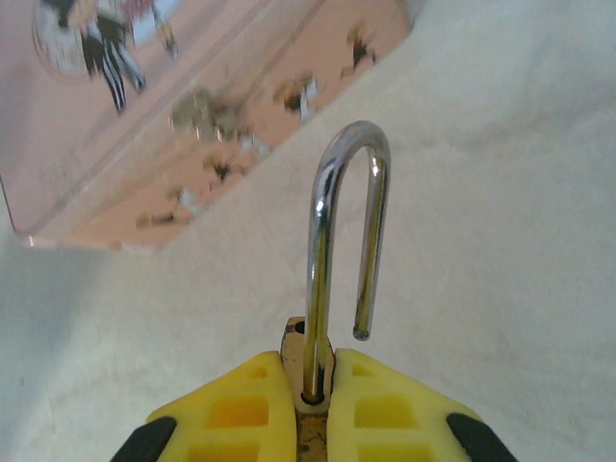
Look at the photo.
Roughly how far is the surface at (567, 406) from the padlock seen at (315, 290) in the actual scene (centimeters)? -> 15.6 cm
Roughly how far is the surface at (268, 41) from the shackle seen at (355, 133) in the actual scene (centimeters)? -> 12.4 cm
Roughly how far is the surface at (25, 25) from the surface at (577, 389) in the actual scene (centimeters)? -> 35.4 cm
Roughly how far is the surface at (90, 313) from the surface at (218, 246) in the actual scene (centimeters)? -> 12.9 cm
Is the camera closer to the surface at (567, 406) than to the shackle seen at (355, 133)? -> No
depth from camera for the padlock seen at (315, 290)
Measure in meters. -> 0.074 m
